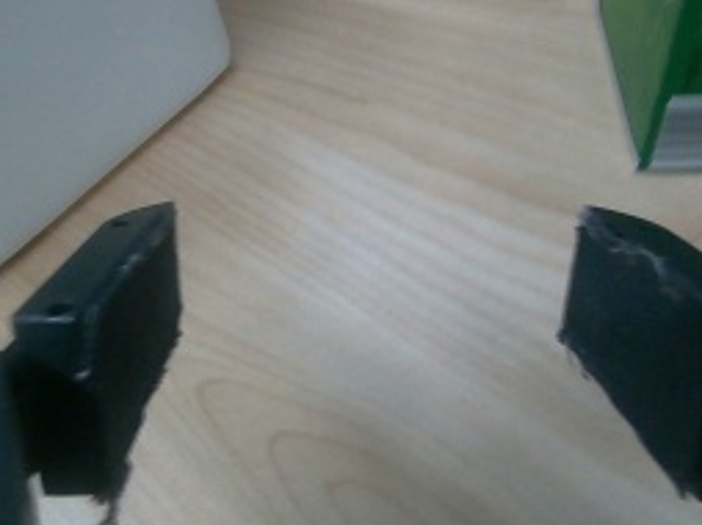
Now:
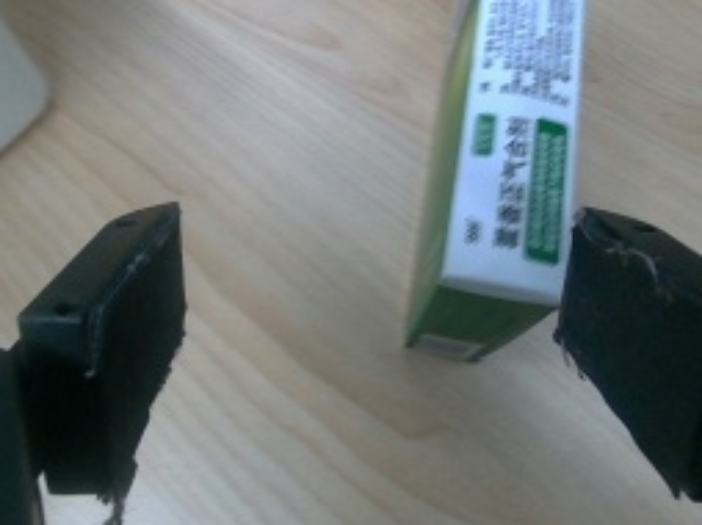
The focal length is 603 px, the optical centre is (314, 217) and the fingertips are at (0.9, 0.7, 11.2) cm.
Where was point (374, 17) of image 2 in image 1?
out of view
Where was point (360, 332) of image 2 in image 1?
[585, 169]
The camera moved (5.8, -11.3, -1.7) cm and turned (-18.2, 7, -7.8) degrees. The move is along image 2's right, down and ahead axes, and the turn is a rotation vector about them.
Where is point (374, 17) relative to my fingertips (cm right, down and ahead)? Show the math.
In image 1: out of view, so can't triangulate
Depth by eye ≈ 27.0 cm
Right of the camera = (x − centre x) × depth ÷ focal length = (374 − 314) × 27.0 ÷ 603 = 2.7 cm
Down from the camera = (y − centre y) × depth ÷ focal length = (17 − 217) × 27.0 ÷ 603 = -9.0 cm
Offset = (right, down, depth) − fingertips = (2.7, -9.0, 27.0) − (0.9, 0.7, 11.2) = (1.8, -9.7, 15.8) cm
Between the fingers? no
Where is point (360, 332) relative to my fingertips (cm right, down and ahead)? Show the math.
In image 1: (585, 169)
Lens distortion: small
With the camera's turn undone = (585, 169) rotated by (18.2, -7, 7.8) degrees = (533, 7)
Shift in y = 7 − 332 = -325 px
Pixels from centre = 7 − 217 = -210 px
Depth = (focal length × move down − pixels from centre × move ahead) ÷ shift = (603 × (-11.3) − (-210) × (-1.7)) ÷ (-325) = (-6813.9 − 357) ÷ (-325) = -7170.9 ÷ (-325) = 22.1 cm
Right of the camera = (x − centre x) × depth ÷ focal length = (360 − 314) × 22.1 ÷ 603 = 1.7 cm
Down from the camera = (y − centre y) × depth ÷ focal length = (332 − 217) × 22.1 ÷ 603 = 4.2 cm
Offset = (right, down, depth) − fingertips = (1.7, 4.2, 22.1) − (0.9, 0.7, 11.2) = (0.8, 3.5, 10.9) cm
Between the fingers? no
